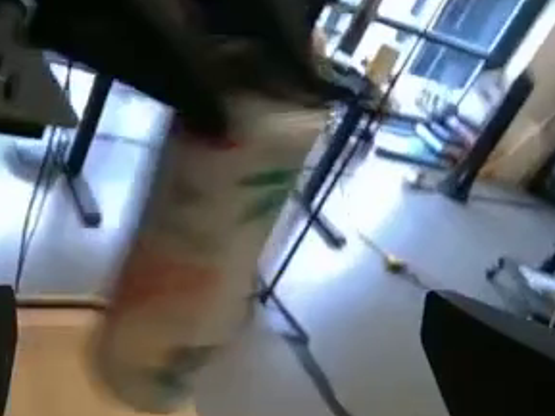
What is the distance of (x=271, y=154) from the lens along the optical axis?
0.667ft

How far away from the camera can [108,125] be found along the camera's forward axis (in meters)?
3.318

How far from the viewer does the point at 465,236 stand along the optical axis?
14.120 ft

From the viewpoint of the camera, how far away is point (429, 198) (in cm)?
464.9

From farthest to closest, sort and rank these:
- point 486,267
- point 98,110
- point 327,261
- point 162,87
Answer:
point 486,267, point 327,261, point 98,110, point 162,87

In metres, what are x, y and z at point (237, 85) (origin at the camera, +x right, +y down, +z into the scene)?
(-0.014, -0.041, 0.210)

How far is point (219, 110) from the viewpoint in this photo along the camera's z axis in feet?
0.634

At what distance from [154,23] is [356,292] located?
289.1 cm

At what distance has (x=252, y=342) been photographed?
2.337 meters

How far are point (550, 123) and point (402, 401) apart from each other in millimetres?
3906

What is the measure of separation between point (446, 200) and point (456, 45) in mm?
1320

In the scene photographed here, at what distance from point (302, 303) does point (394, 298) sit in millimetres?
632

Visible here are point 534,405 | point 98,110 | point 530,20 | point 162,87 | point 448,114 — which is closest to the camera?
point 534,405

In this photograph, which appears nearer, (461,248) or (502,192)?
(461,248)

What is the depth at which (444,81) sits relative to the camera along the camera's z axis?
538.1 centimetres

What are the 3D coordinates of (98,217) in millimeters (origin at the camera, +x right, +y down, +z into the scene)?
(-740, 39, 2497)

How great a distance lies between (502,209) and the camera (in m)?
5.178

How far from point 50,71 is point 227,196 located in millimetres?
929

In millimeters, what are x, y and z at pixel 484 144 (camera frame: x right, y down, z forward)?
(1533, -480, 4979)

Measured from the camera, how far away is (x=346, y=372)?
2454mm

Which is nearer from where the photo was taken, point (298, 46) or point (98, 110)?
point (298, 46)

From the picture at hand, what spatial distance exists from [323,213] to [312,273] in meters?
0.703

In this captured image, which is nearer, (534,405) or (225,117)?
(534,405)
